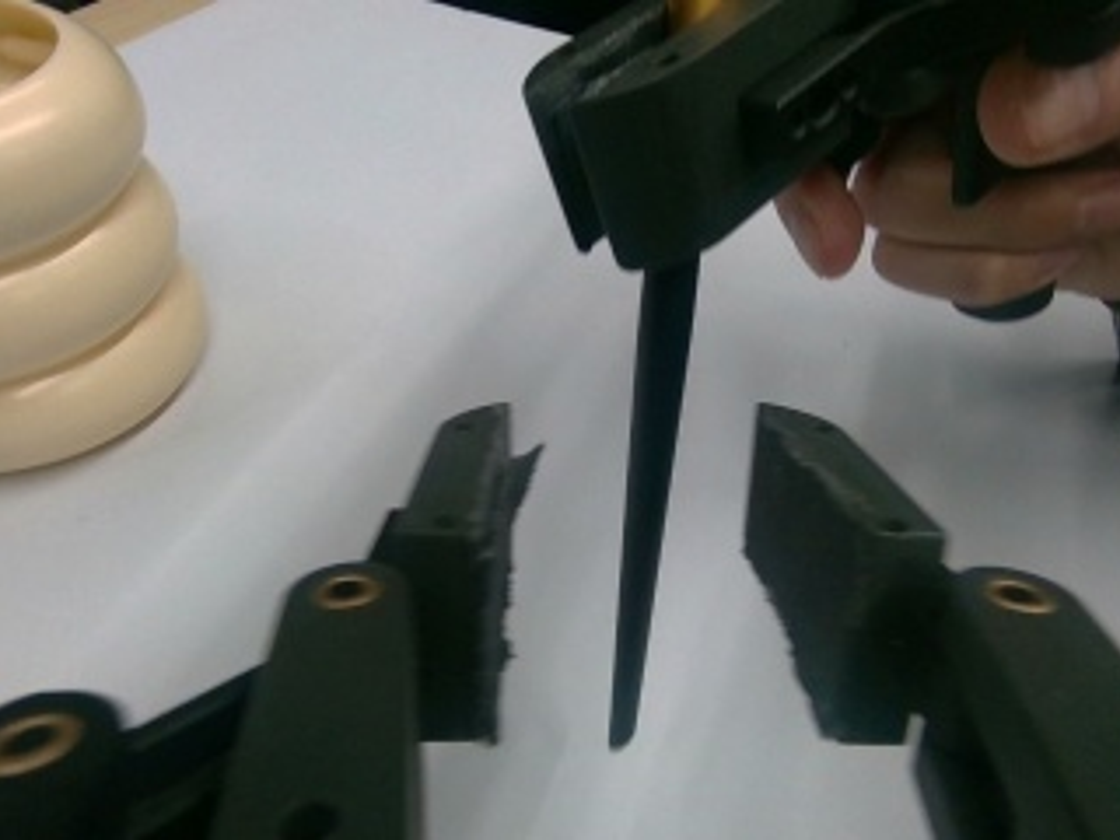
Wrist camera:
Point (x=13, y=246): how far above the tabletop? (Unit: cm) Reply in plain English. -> Its height is 7.3 cm.
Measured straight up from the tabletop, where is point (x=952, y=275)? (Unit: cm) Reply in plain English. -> Its height is 8.6 cm.
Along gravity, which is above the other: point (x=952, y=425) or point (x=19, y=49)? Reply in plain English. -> Point (x=19, y=49) is higher.
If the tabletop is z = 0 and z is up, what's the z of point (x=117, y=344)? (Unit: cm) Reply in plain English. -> It's 3.3 cm up.
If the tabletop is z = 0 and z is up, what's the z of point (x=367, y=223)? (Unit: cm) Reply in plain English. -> Its height is 0.0 cm.
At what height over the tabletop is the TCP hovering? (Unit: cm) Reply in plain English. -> The drop is 9.8 cm.
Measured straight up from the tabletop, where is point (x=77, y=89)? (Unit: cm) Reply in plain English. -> It's 9.5 cm up.
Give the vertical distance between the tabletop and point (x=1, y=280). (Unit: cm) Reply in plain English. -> Its height is 6.4 cm.
